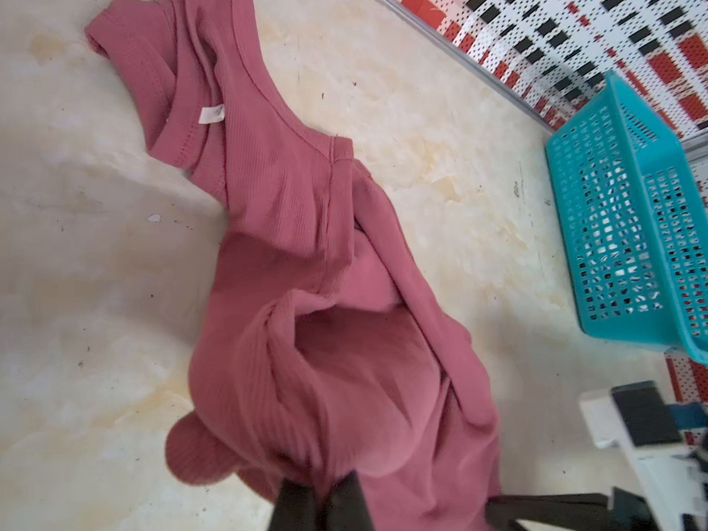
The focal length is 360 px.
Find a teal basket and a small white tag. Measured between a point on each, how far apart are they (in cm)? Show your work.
Teal basket: at (651, 284), depth ≈ 39.6 cm
Small white tag: at (211, 115), depth ≈ 23.3 cm
Offset in the image plane ≈ 45.8 cm
Depth offset = 39.6 − 23.3 = 16.3 cm
Distance = √(offset in the image plane² + depth offset²) = √(45.8² + 16.3²) = 48.6 cm
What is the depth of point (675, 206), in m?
0.571
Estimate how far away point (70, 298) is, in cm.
18.1
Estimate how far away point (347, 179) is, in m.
0.283
